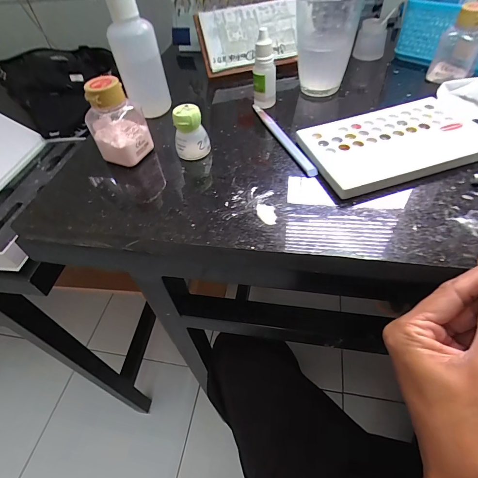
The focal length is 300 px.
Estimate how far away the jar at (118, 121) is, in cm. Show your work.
Edges: (93, 78), (136, 164)
True size across the view ≈ 9.1 cm
Size in pixels = √((136 - 93)² + (164 - 78)²) = 96 px
Distance from the camera = focal length · true size / size in pixels = 300 · 9.1 / 96 = 28.4 cm
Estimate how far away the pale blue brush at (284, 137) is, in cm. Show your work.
Edges: (252, 104), (315, 176)
True size across the view ≈ 9.8 cm
Size in pixels = √((315 - 252)² + (176 - 104)²) = 96 px
Distance from the camera = focal length · true size / size in pixels = 300 · 9.8 / 96 = 30.6 cm
